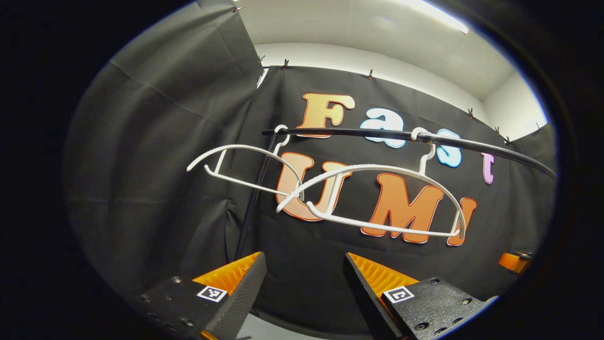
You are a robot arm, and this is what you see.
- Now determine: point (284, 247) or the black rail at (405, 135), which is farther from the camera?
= point (284, 247)
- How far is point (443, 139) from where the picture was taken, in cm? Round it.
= 20
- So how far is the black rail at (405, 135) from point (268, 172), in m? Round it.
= 0.69
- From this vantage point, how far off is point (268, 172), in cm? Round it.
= 83
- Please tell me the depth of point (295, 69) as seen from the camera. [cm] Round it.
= 100
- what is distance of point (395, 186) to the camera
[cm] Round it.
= 63
